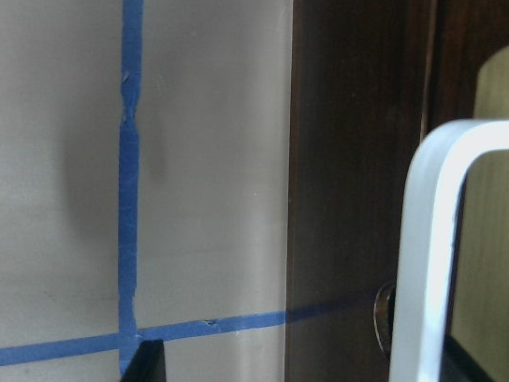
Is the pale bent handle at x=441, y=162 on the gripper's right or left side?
right

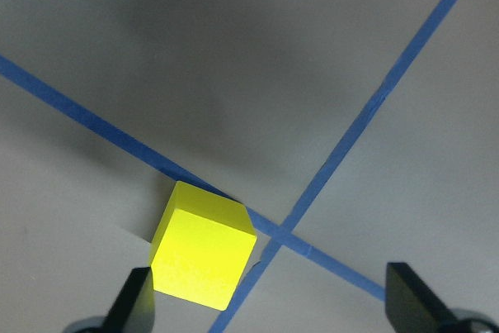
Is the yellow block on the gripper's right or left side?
left

